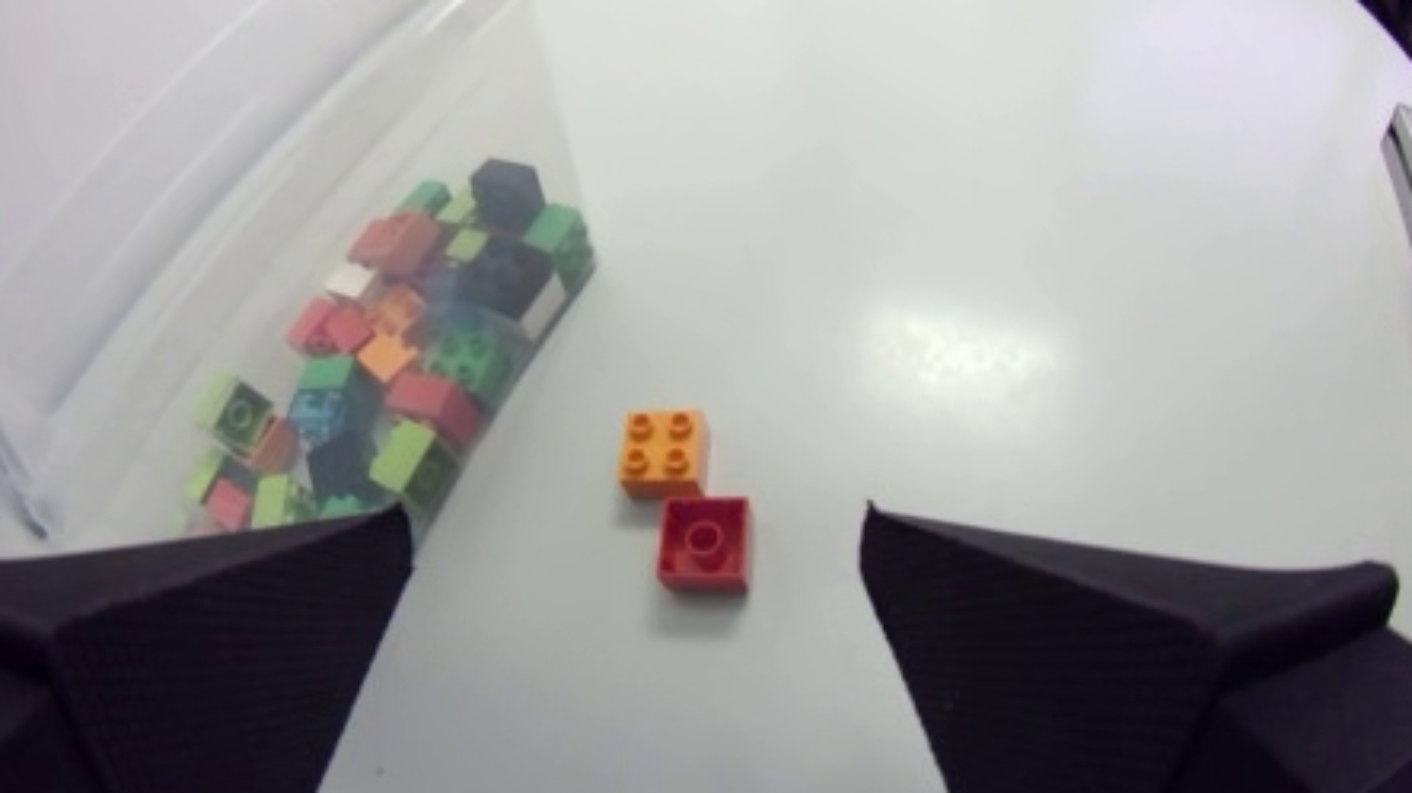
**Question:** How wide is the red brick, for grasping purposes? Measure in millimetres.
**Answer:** Approximately 33 millimeters.

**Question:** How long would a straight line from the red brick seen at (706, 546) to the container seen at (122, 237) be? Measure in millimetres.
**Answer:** Approximately 305 millimeters.

